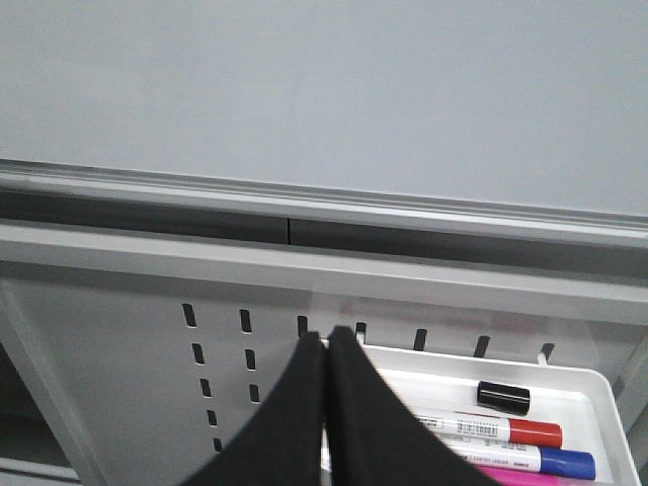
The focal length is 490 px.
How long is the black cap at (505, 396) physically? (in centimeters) 3.5 centimeters
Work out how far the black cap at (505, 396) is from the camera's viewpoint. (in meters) 0.338 meters
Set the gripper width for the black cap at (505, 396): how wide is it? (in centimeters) 1.7 centimeters
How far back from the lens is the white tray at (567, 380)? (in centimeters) 34.6 centimeters
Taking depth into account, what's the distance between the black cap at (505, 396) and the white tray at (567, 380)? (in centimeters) 4.7 centimeters
